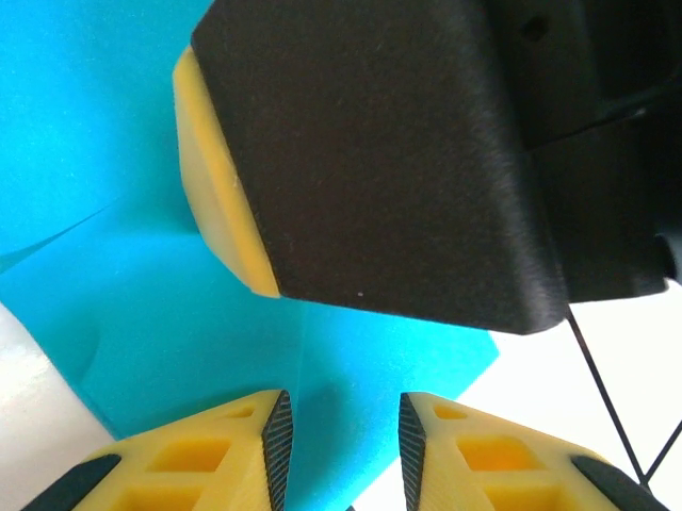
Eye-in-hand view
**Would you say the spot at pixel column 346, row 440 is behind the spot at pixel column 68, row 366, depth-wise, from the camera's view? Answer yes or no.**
yes

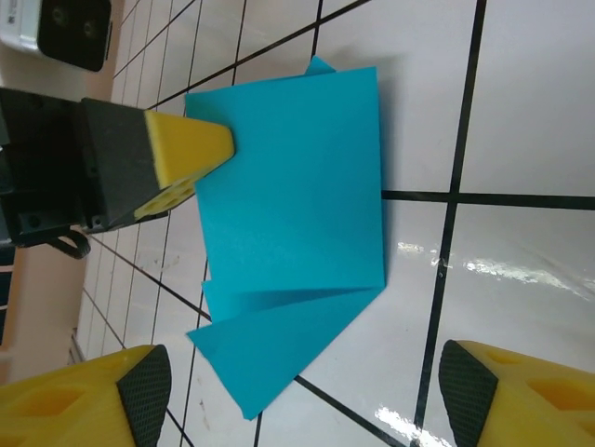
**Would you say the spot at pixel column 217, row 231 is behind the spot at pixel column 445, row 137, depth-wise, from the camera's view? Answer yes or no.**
yes

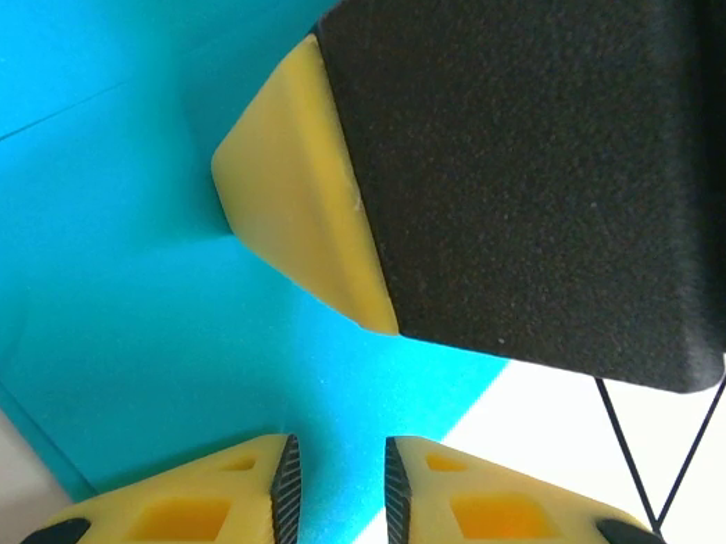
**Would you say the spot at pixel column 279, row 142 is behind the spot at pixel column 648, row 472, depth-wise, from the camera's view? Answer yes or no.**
no

